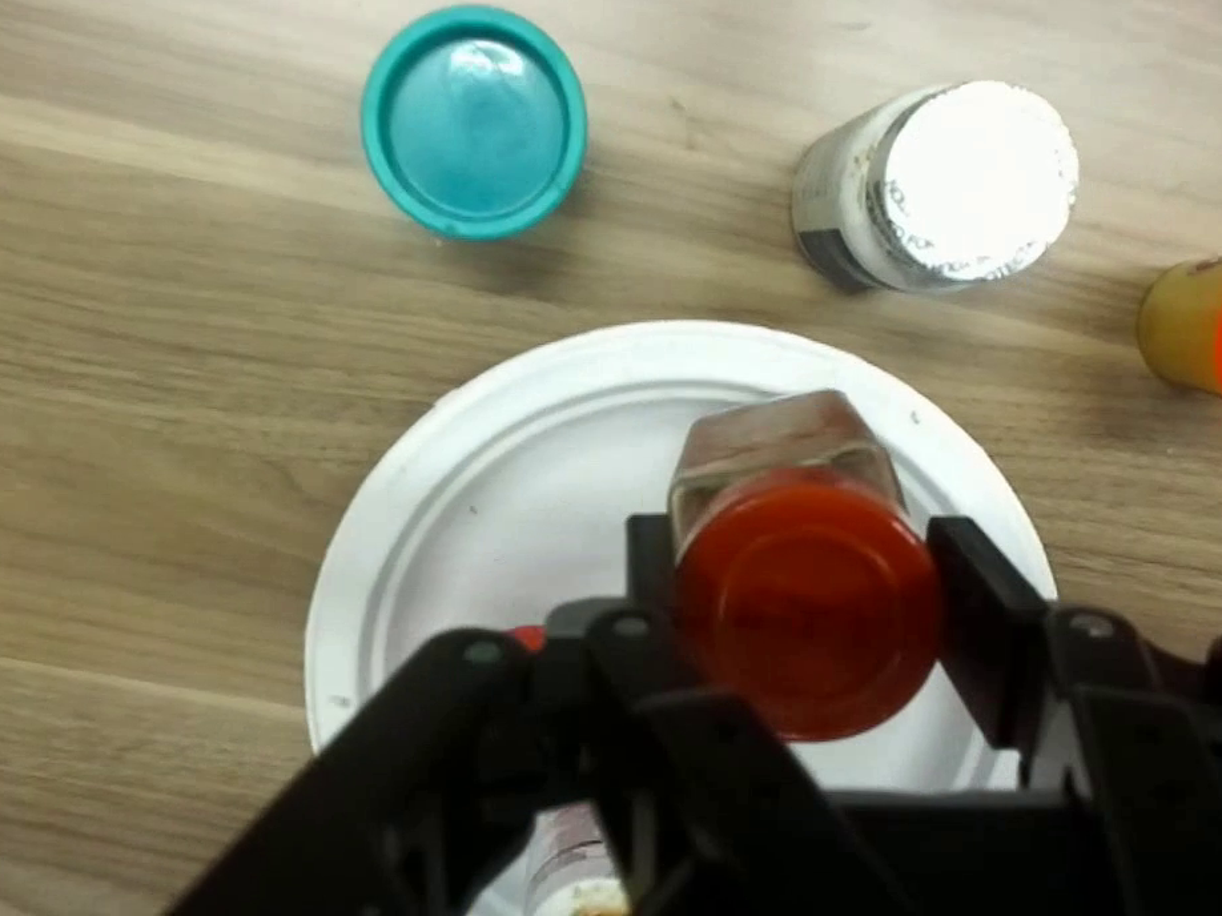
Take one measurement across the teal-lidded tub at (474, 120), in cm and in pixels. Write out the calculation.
Real size ≈ 5.0 cm
Edge pixels: (361, 123), (587, 123)
Size in the image = 587 - 361 = 226 px
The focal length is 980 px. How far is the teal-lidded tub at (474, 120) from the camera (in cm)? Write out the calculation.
Distance from the camera = focal length * real size / size in the image = 980 * 5.0 / 226 = 21.7 cm
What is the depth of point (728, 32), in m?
0.27
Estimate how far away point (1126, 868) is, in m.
0.08
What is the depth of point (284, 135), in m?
0.27
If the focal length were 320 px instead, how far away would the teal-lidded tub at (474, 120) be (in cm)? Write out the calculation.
Distance from the camera = focal length * real size / size in the image = 320 * 5.0 / 226 = 7.1 cm
